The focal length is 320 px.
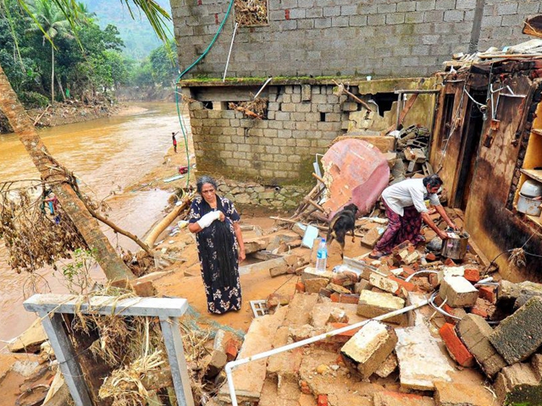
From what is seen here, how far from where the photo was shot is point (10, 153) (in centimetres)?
1777

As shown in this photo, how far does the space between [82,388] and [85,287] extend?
2.24 feet

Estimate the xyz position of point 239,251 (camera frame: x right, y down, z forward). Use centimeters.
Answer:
(-41, 63, 415)

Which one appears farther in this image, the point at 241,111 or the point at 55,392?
the point at 241,111

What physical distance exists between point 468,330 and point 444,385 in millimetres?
461

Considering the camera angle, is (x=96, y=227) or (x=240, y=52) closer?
(x=96, y=227)

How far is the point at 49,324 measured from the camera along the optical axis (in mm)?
2012

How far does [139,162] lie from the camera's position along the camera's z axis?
1658cm

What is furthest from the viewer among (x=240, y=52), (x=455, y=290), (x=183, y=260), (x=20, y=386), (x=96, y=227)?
(x=240, y=52)

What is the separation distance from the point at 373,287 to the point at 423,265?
53.8 inches

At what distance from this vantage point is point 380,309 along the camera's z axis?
2768 mm

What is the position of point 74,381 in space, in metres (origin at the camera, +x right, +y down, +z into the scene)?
(-1.32, 1.19, 2.16)

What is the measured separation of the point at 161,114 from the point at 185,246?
3365 cm

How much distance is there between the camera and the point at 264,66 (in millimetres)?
8276

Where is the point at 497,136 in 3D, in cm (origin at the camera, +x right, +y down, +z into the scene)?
(293, -86, 409)

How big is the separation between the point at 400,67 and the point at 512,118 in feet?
14.1

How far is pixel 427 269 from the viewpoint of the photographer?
12.9 ft

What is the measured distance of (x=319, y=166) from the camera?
8526 mm

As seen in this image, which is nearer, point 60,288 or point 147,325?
point 147,325

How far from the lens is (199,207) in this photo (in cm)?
366

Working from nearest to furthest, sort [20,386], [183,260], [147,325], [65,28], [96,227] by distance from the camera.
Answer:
[147,325], [20,386], [96,227], [183,260], [65,28]

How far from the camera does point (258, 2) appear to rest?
25.4ft

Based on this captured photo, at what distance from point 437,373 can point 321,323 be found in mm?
907
